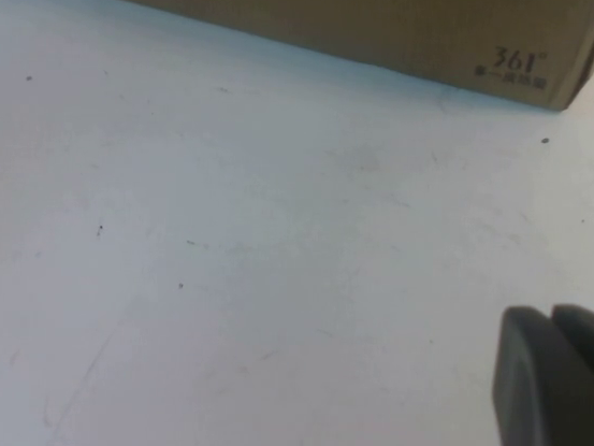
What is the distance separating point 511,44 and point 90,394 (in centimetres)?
24.6

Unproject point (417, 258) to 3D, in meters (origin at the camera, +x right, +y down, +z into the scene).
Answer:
(0.055, 0.016, 0.293)

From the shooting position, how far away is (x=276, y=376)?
0.263 m

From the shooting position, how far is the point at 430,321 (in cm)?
27.4

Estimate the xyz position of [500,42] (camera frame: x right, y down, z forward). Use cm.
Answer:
(9.7, -8.6, 31.2)

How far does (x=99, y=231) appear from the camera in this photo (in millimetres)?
315

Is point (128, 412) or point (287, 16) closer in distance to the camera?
point (128, 412)

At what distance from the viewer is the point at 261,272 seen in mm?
294

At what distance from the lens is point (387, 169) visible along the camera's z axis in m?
0.327

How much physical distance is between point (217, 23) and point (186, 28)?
21 mm

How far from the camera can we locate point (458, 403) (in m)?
0.251

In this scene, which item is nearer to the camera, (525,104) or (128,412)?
(128,412)

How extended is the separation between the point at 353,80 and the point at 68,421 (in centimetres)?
23.1

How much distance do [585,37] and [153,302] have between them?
0.225 metres

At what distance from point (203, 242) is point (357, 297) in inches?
3.07

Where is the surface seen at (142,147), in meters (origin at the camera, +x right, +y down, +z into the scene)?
(-0.083, -0.040, 0.347)

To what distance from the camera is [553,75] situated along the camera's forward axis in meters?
0.313

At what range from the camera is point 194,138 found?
13.75 inches

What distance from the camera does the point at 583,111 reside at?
1.122 feet

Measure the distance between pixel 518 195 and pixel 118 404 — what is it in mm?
204
